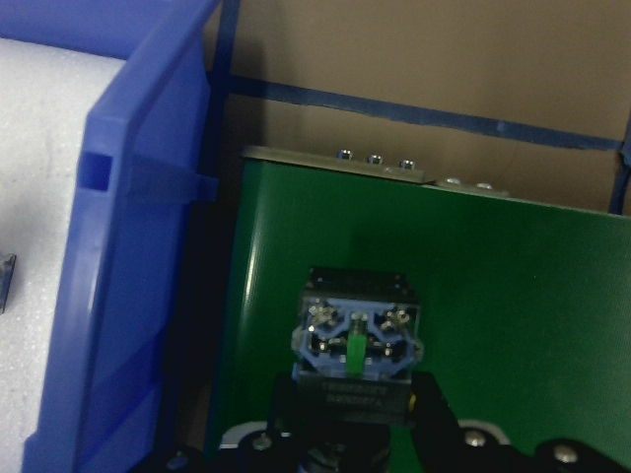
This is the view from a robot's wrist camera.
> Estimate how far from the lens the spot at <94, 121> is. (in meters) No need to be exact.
about 0.13 m
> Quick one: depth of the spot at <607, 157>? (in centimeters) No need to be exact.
about 27 cm
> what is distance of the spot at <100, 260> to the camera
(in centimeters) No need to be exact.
about 13 cm
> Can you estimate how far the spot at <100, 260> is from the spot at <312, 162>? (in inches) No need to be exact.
about 4 in
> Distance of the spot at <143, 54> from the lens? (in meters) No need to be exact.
about 0.15 m
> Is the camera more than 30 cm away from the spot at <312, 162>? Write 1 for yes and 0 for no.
0
